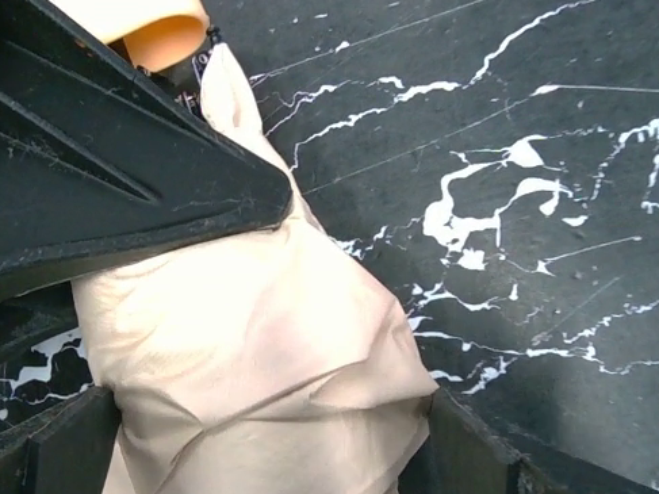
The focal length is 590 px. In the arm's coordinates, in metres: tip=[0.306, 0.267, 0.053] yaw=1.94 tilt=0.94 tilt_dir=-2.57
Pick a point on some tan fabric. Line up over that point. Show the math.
Tan fabric: at (251, 345)
Spot straight below the gripper: (270, 400)
Error right in the image ≈ 0.000 m
Error up in the image ≈ 0.013 m
Image right, in the arm's axes = (cos(yaw), sin(yaw)) = (cos(1.94), sin(1.94)) = (-0.361, 0.933)
Image up, in the arm's axes = (-sin(yaw), cos(yaw)) = (-0.933, -0.361)
Move = error right × image right + error up × image up = 0.000 × (-0.361, 0.933) + 0.013 × (-0.933, -0.361) = (-0.012, -0.005) m
Target = tip + move = (0.306, 0.267) + (-0.012, -0.005) = (0.294, 0.262) m
Length of the move = √((-0.012)² + (-0.005)²) = 0.013 m
Lined up already (within 0.02 m)? 0.013 < 0.02, so yes
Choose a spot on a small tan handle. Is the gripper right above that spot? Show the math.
Small tan handle: at (171, 33)
Spot straight below the gripper: (270, 400)
Error right in the image ≈ -0.026 m
Error up in the image ≈ 0.096 m
Image right, in the arm's axes = (cos(yaw), sin(yaw)) = (cos(1.94), sin(1.94)) = (-0.361, 0.933)
Image up, in the arm's axes = (-sin(yaw), cos(yaw)) = (-0.933, -0.361)
Move = error right × image right + error up × image up = -0.026 × (-0.361, 0.933) + 0.096 × (-0.933, -0.361) = (-0.080, -0.059) m
Target = tip + move = (0.306, 0.267) + (-0.080, -0.059) = (0.226, 0.208) m
Length of the move = √((-0.080)² + (-0.059)²) = 0.099 m
Lined up (within 0.02 m)? 0.099 ≥ 0.02, so no
